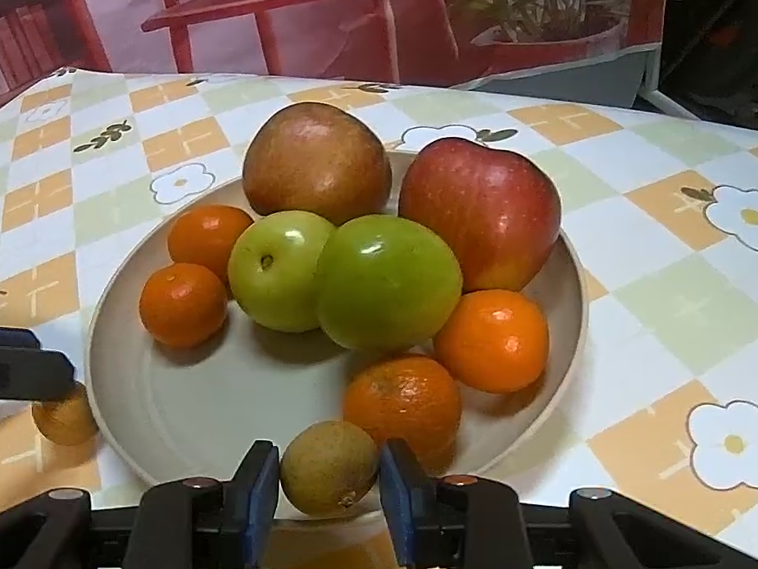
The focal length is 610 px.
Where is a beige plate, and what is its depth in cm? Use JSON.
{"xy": [175, 412], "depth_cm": 23.1}
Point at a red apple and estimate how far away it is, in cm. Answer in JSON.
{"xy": [494, 208], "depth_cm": 20.3}
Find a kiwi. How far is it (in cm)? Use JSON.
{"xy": [330, 460], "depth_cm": 13.7}
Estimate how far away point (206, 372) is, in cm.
24.4
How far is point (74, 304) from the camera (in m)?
0.297
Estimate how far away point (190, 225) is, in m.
0.268
